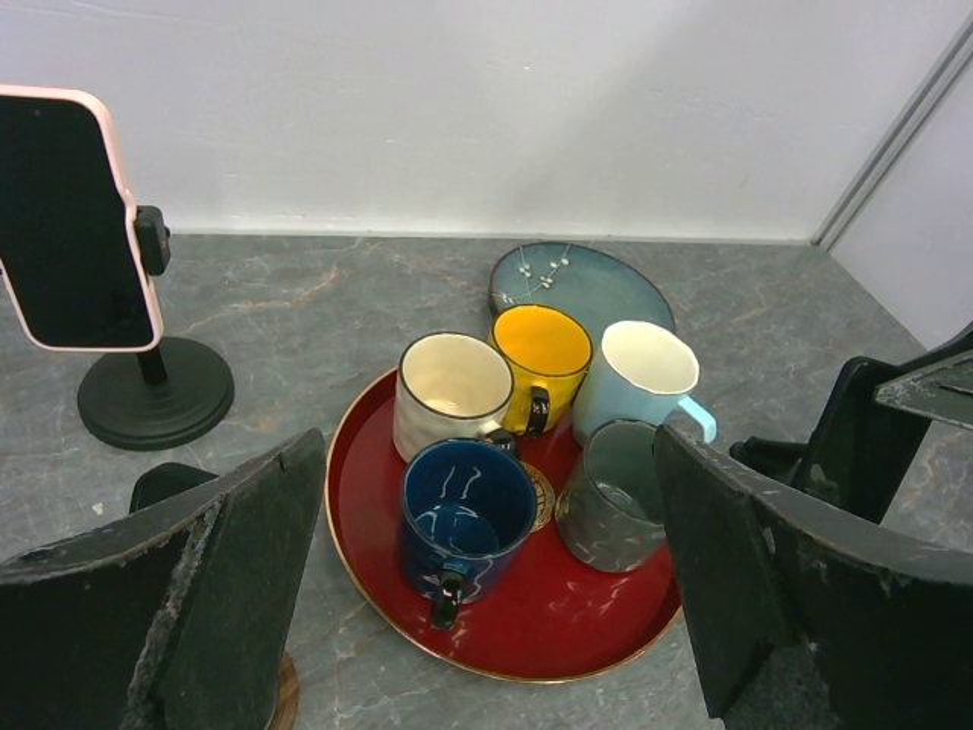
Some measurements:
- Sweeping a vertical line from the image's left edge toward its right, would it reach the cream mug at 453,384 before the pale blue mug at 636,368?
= yes
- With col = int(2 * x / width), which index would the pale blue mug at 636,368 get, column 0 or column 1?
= column 1
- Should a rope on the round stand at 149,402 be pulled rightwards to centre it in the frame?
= yes
